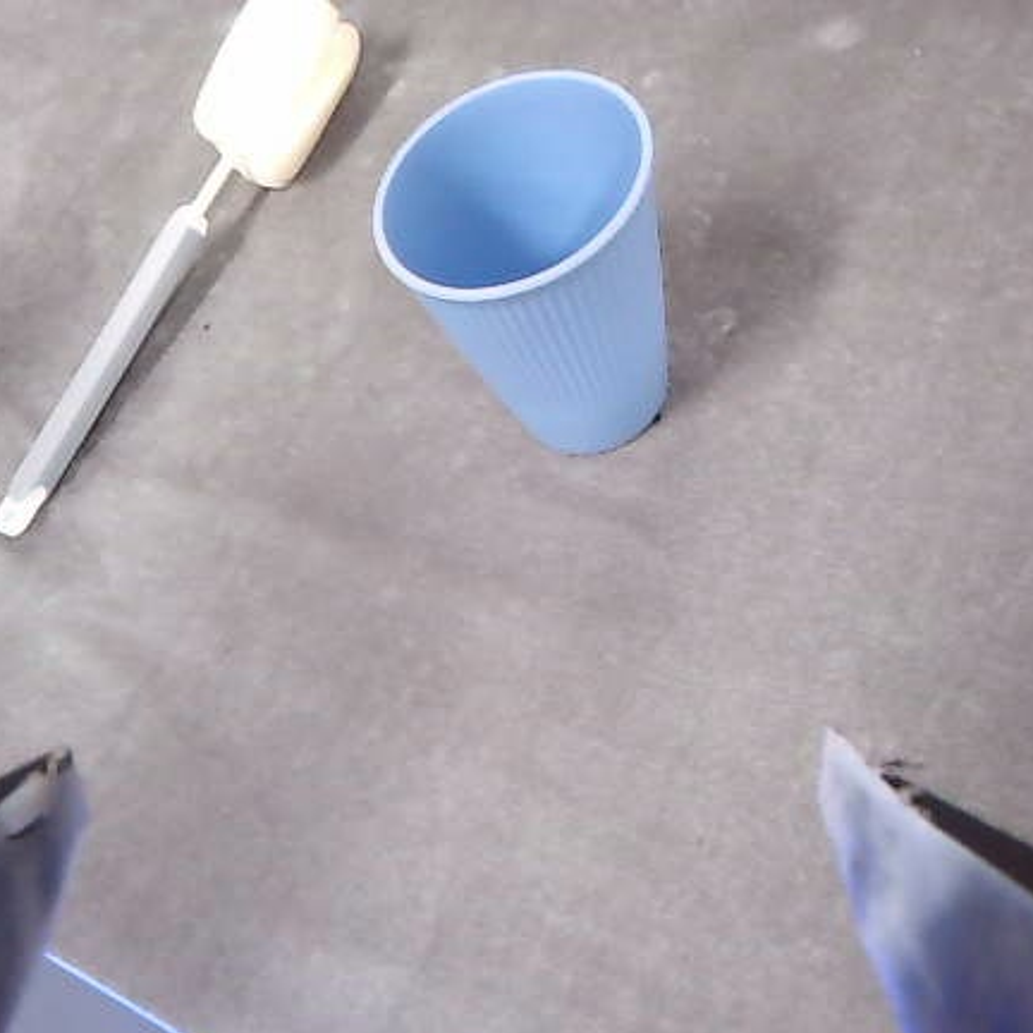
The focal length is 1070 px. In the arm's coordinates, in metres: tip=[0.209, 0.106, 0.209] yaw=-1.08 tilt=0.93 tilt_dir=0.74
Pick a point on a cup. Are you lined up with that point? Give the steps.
Cup: at (517, 209)
Spot straight below the gripper: (676, 1011)
Offset right in the image: about -0.022 m
Offset up in the image: about 0.242 m
Image right, in the arm's axes = (cos(yaw), sin(yaw)) = (cos(-1.08), sin(-1.08)) = (0.471, -0.882)
Image up, in the arm's axes = (-sin(yaw), cos(yaw)) = (0.882, 0.471)
Move = offset right * image right + offset up * image up = -0.022 * (0.471, -0.882) + 0.242 * (0.882, 0.471) = (0.203, 0.133) m
New position = tip + move = (0.209, 0.106) + (0.203, 0.133) = (0.412, 0.239) m
Distance to move = sqrt(0.203^2 + 0.133^2) = 0.243 m
Lined up (within 0.02 m)? 0.243 >= 0.02, so no
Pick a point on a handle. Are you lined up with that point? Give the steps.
Handle: at (170, 257)
Spot straight below the gripper: (676, 1011)
Offset right in the image: about -0.197 m
Offset up in the image: about 0.322 m
Image right, in the arm's axes = (cos(yaw), sin(yaw)) = (cos(-1.08), sin(-1.08)) = (0.471, -0.882)
Image up, in the arm's axes = (-sin(yaw), cos(yaw)) = (0.882, 0.471)
Move = offset right * image right + offset up * image up = -0.197 * (0.471, -0.882) + 0.322 * (0.882, 0.471) = (0.191, 0.325) m
New position = tip + move = (0.209, 0.106) + (0.191, 0.325) = (0.400, 0.431) m
Distance to move = sqrt(0.191^2 + 0.325^2) = 0.377 m
Lined up (within 0.02 m)? 0.377 >= 0.02, so no
